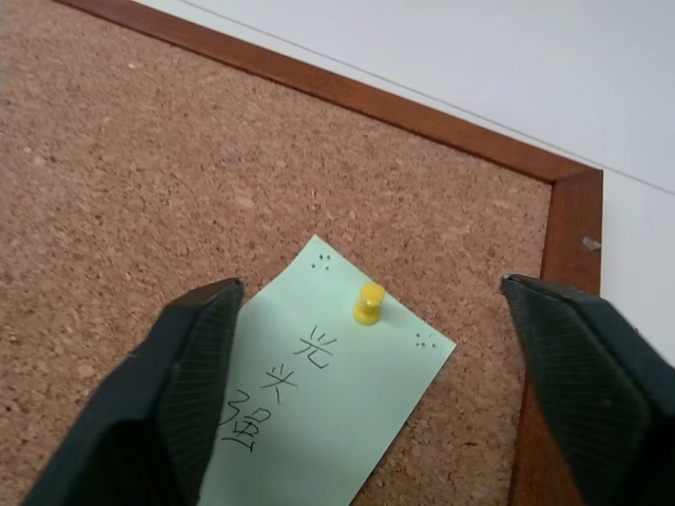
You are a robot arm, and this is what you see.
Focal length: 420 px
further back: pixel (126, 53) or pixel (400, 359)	pixel (126, 53)
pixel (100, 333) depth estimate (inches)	4.0
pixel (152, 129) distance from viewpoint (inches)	5.7
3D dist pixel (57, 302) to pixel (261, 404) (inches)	2.3
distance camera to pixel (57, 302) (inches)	4.1
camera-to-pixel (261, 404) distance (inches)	3.8
